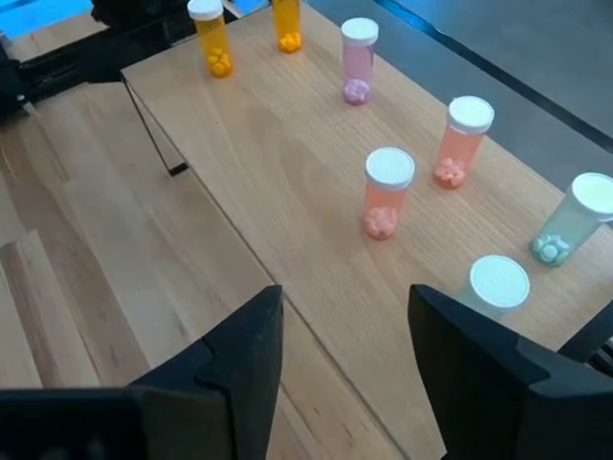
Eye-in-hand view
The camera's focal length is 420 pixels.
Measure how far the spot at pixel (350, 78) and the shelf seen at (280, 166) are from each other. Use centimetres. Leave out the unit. 9
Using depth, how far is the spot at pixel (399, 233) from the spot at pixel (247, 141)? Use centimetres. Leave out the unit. 14
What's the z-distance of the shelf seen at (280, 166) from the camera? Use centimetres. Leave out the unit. 31
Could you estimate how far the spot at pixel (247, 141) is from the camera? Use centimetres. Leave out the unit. 33
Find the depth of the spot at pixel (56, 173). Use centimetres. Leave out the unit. 52
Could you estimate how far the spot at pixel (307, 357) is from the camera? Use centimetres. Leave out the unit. 38
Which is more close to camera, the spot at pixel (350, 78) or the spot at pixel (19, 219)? spot at pixel (350, 78)
